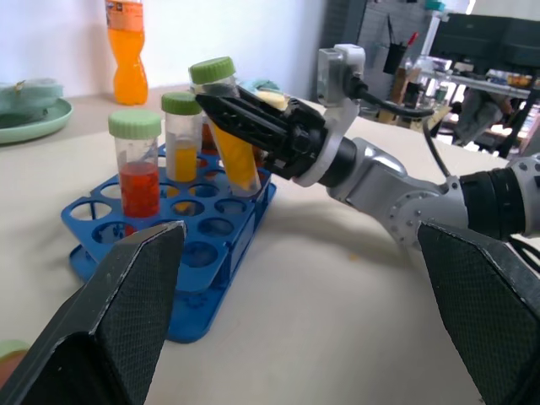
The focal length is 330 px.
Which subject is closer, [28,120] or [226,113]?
[226,113]

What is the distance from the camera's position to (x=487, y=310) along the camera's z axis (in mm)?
69

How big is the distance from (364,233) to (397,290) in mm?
83

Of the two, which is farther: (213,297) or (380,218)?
(380,218)

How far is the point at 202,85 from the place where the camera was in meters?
0.24

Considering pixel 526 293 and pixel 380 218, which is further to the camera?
pixel 380 218

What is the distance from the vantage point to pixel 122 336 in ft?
0.21

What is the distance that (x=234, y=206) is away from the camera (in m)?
0.28

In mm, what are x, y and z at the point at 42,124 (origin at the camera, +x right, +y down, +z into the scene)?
(-297, -104, 429)

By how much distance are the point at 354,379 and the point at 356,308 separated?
0.06 metres

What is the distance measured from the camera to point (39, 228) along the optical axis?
0.28 metres

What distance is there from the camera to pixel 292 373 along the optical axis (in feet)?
0.64

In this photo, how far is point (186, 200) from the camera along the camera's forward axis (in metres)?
0.28

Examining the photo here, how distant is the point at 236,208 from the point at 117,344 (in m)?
0.22

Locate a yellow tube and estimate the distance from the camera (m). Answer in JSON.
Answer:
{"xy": [183, 141], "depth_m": 0.284}

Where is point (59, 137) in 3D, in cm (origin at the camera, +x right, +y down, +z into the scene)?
(-29.2, -9.3, 45.6)

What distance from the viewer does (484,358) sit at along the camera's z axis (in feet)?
0.23

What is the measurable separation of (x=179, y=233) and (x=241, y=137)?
6.95 inches
